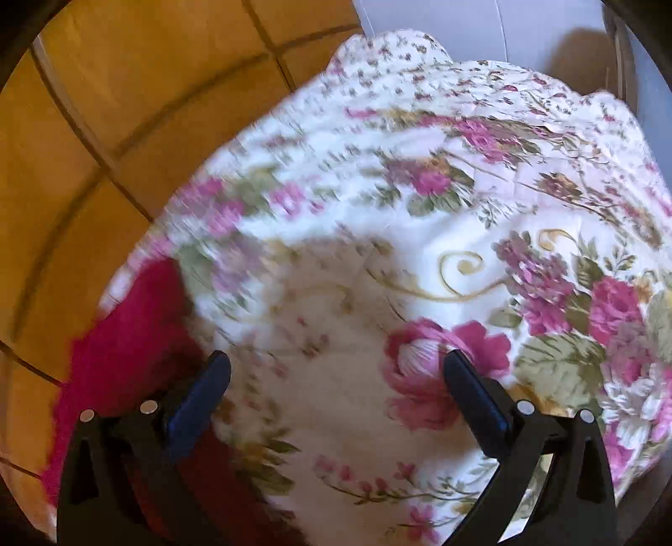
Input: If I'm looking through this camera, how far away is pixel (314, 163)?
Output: The depth is 0.261 m.
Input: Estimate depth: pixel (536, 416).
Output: I'd say 0.054 m.
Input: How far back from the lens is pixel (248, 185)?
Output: Maybe 0.277 m.
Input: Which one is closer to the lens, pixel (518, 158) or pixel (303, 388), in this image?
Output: Pixel (303, 388) is nearer.
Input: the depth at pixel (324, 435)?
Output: The depth is 0.108 m.
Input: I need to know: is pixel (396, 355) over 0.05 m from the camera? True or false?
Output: True
